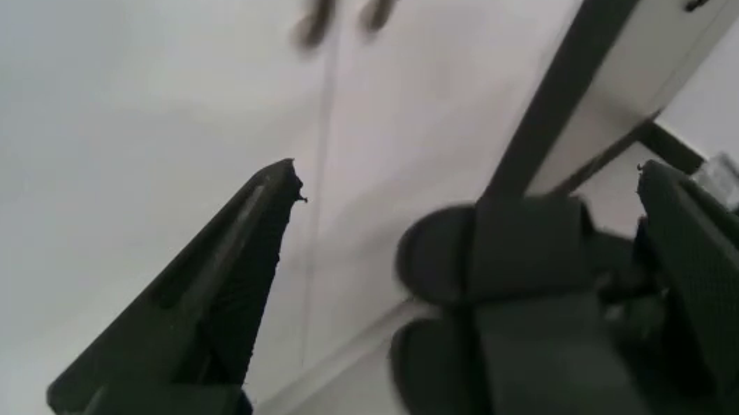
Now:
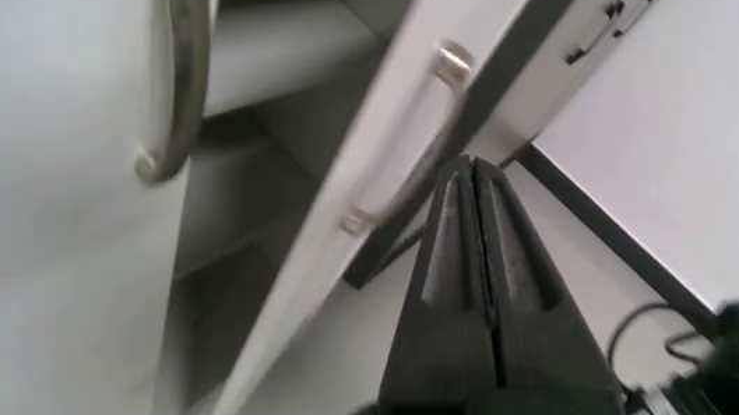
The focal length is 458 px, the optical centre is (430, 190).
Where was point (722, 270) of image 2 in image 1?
out of view
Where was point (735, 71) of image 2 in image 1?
out of view
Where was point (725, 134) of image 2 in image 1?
out of view
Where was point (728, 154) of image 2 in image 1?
out of view
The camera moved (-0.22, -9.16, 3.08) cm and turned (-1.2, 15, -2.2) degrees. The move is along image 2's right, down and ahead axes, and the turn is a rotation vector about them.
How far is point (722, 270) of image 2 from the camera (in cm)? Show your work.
Match in image 1: out of view, so can't triangulate
Depth by eye ≈ 113.4 cm
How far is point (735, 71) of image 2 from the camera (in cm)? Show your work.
Match in image 1: out of view, so can't triangulate
Depth by eye ≈ 95.1 cm
